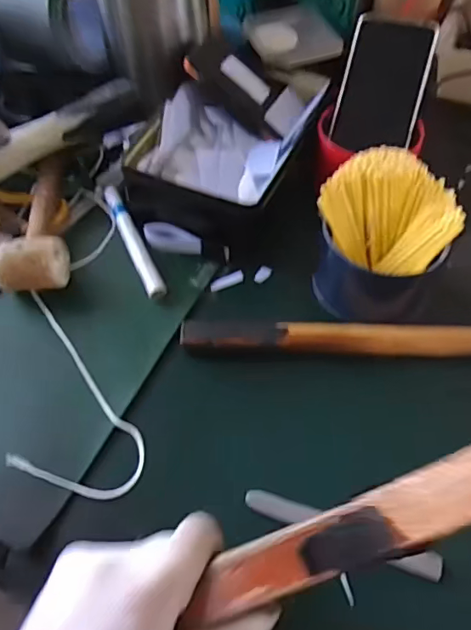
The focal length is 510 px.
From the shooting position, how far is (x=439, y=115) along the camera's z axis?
24.39 inches

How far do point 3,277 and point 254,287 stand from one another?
21.9 cm

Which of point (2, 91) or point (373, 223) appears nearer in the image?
point (373, 223)

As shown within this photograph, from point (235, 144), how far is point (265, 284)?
15.7cm

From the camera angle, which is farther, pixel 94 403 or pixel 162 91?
pixel 162 91

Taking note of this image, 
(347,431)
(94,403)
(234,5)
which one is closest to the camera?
(94,403)

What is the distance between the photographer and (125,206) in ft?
1.65

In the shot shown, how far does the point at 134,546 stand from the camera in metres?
0.27

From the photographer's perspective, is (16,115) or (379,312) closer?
(379,312)

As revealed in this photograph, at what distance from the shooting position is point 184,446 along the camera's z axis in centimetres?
37.9

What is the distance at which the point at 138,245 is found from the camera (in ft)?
1.57

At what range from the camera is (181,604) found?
24.8 cm

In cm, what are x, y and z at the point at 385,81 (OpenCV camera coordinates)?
(18.6, -28.9, 63.3)

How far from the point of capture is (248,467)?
0.40 m

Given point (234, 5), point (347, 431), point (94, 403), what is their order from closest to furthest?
point (94, 403) < point (347, 431) < point (234, 5)

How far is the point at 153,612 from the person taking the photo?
9.46 inches

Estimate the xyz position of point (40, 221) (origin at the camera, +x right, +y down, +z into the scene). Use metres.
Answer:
(-0.182, -0.087, 0.477)

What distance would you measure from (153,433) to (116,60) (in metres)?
0.43

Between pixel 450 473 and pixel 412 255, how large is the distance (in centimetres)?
21.8

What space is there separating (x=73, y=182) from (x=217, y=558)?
43.2 cm

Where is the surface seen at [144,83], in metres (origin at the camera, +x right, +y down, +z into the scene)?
(-0.104, -0.266, 0.588)

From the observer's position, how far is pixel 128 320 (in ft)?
1.44

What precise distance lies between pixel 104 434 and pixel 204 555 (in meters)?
0.15
